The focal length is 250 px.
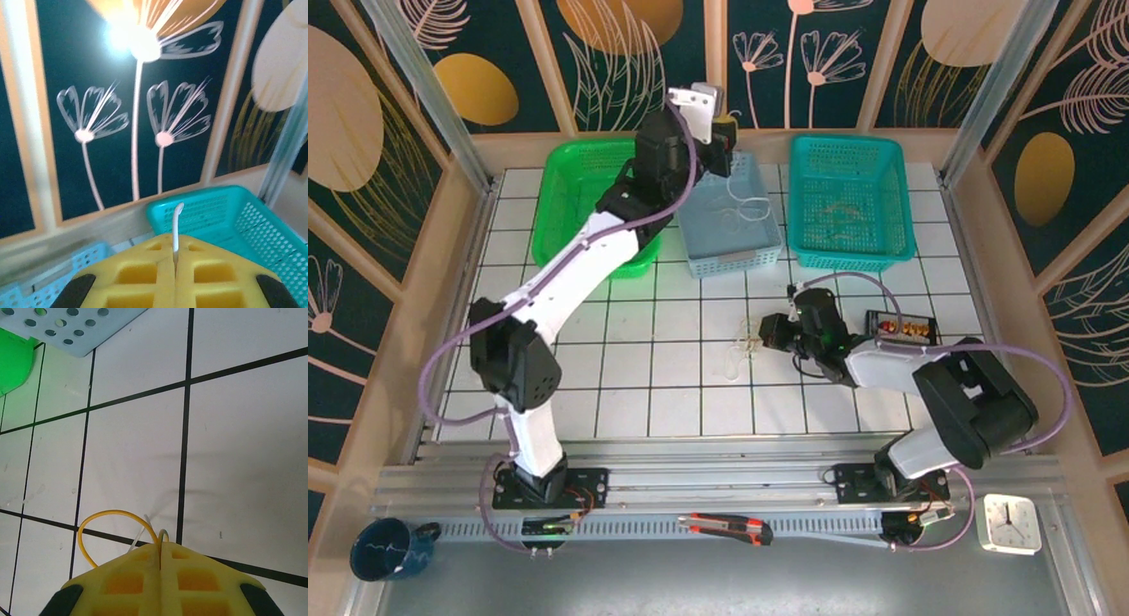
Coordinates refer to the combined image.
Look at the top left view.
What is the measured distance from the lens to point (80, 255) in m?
0.438

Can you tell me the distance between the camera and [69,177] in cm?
41.7

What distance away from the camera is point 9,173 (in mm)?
367

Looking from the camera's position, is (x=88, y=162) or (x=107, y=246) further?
(x=107, y=246)

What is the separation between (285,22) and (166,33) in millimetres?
259

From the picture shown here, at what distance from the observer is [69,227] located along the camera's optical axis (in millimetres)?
473

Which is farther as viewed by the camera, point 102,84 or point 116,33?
point 102,84

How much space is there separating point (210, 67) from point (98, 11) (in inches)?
8.20

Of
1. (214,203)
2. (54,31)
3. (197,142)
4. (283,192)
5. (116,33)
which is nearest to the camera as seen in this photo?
(54,31)

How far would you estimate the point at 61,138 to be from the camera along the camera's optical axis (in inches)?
14.83

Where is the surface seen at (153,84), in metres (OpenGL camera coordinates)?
(0.000, 0.109, -0.403)

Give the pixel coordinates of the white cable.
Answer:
(176, 221)

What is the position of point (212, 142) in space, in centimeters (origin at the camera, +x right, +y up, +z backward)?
(12.5, 2.6, -54.1)

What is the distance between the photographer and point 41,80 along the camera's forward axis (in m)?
0.325

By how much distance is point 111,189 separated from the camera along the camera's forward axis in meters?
0.473

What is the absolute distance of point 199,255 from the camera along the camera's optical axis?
0.240 feet

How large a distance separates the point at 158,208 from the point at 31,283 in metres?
0.248

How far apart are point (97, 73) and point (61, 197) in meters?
0.214
